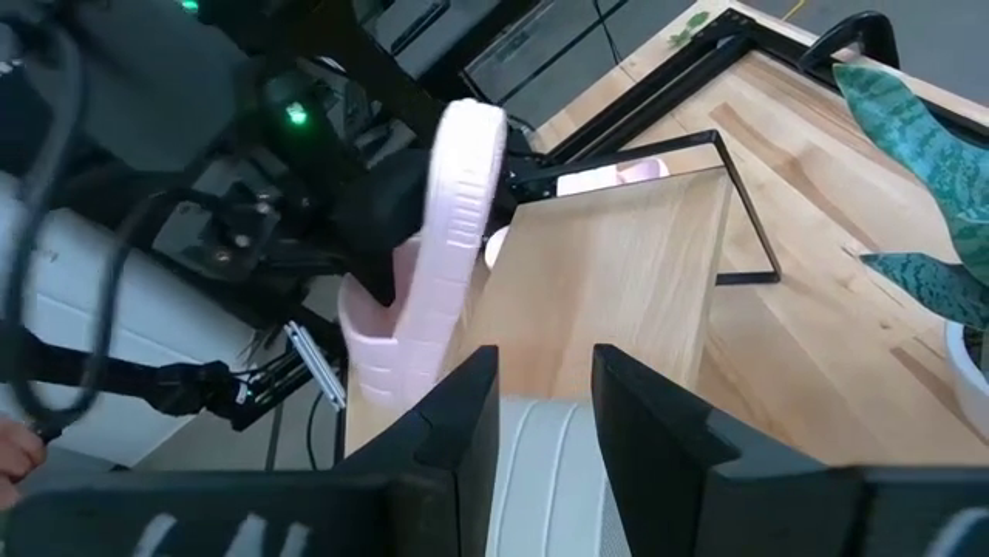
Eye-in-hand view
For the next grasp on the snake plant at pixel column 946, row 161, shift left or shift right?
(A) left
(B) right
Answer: B
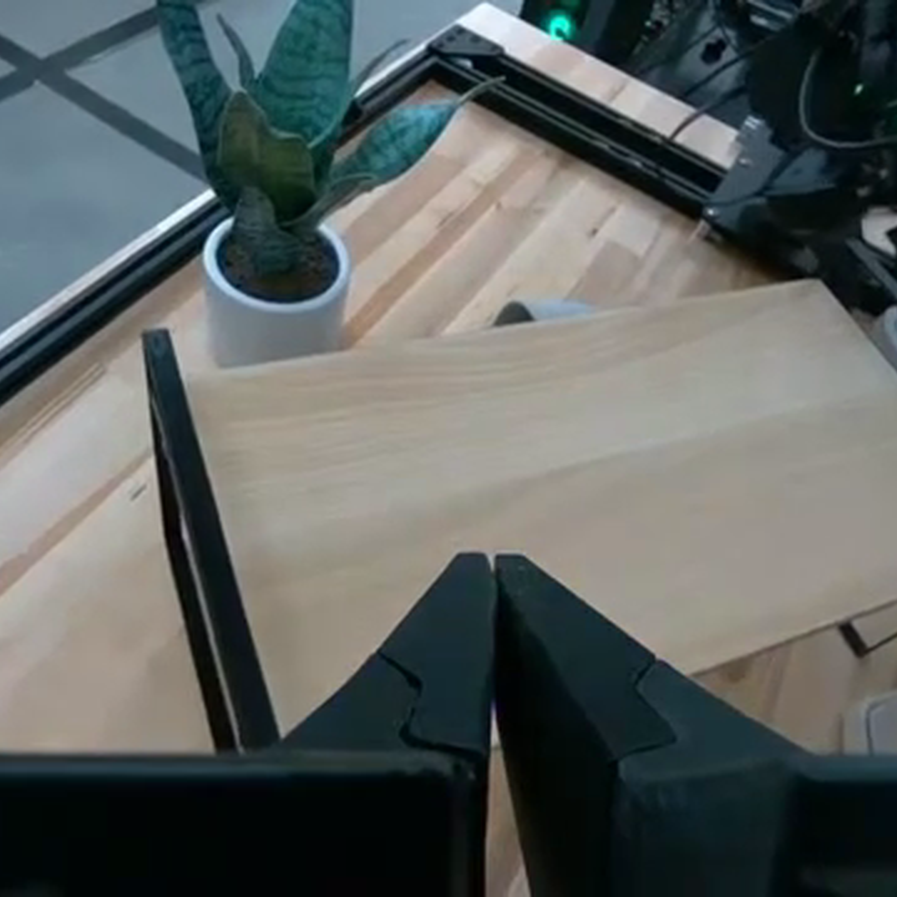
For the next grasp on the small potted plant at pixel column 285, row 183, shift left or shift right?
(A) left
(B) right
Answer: A
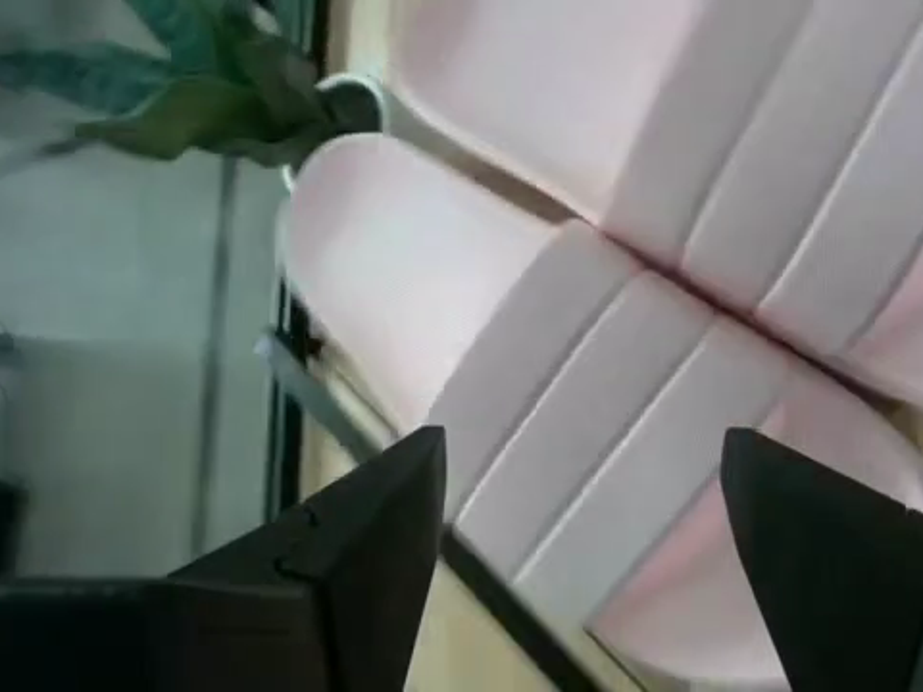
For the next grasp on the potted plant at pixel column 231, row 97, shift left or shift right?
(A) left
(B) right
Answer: A
